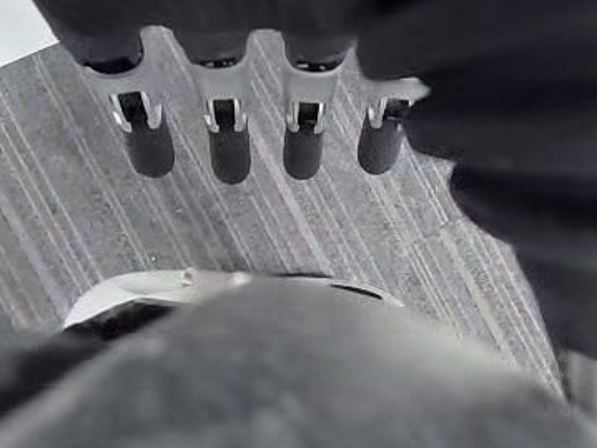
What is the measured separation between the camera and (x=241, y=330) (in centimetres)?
6.7

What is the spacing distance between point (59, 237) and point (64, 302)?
7.3 centimetres

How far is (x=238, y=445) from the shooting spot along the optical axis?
0.046m

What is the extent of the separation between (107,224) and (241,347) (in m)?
0.566

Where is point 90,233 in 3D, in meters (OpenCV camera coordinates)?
(-0.236, 0.011, 0.586)

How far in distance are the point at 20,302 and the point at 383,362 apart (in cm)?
60.2

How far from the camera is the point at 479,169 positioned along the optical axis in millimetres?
59

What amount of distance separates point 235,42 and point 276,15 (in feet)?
0.177

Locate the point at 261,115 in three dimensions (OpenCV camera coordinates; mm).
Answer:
(-44, -133, 616)

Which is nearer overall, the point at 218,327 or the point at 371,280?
the point at 218,327

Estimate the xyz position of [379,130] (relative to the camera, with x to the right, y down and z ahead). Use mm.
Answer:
(31, -36, 189)

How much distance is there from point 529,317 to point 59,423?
713 mm

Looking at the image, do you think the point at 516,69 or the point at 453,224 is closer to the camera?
the point at 516,69

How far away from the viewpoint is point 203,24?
0.072 metres

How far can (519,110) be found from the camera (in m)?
0.050

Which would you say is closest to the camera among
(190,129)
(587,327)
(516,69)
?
(516,69)

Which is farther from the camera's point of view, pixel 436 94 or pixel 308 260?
pixel 308 260

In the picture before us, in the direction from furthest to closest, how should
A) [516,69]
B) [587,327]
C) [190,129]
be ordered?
[190,129] → [587,327] → [516,69]

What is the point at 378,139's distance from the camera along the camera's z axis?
0.679 ft

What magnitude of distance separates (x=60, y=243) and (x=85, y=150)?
0.360 ft

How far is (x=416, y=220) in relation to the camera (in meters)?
0.642

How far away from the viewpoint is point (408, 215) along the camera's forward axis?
640 mm

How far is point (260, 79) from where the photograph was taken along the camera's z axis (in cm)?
61.8
